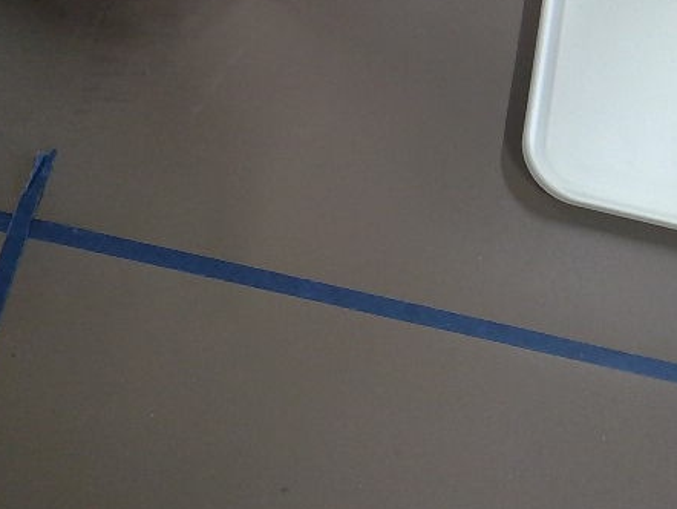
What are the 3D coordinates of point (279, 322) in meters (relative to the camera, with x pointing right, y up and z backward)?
(-0.029, -0.033, -0.351)

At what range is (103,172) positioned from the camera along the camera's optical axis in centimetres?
35.9

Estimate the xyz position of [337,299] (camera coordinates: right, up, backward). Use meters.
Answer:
(0.000, -0.023, -0.356)

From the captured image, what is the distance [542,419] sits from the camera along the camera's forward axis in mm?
353

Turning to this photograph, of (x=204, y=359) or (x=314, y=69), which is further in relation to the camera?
(x=314, y=69)

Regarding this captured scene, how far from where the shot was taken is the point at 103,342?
34.0 centimetres

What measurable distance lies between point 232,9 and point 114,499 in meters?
0.256

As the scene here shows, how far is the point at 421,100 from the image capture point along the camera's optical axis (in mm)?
387

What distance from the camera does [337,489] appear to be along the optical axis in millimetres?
335

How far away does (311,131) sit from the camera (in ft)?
1.235

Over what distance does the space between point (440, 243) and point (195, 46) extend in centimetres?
16.7

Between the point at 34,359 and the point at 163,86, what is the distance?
151mm

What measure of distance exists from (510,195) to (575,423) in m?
0.121

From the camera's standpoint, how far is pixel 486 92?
39.2cm

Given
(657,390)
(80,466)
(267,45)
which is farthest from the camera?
(267,45)

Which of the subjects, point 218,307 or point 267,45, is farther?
point 267,45

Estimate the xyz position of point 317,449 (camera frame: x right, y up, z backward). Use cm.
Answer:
(-1.0, -9.2, -33.8)

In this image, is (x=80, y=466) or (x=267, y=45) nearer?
(x=80, y=466)

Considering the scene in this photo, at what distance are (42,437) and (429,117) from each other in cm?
24.9

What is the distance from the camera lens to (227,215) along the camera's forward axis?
0.361 metres

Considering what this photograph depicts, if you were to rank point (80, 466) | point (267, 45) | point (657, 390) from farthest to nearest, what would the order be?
1. point (267, 45)
2. point (657, 390)
3. point (80, 466)

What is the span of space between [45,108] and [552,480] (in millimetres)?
314

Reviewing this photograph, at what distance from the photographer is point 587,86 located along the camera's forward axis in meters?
0.398
